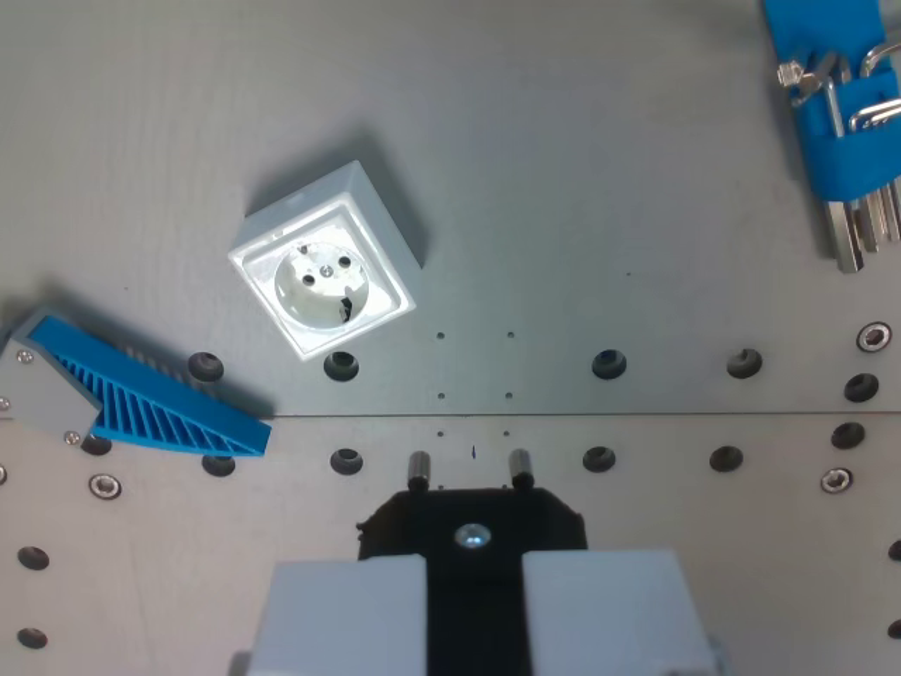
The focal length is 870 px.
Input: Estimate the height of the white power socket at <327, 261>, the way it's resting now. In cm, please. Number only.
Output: 5.0
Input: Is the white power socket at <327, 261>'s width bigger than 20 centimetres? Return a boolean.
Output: False
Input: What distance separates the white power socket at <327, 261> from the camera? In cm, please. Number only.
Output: 38.2
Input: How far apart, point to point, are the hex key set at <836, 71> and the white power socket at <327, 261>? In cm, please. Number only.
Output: 23.0
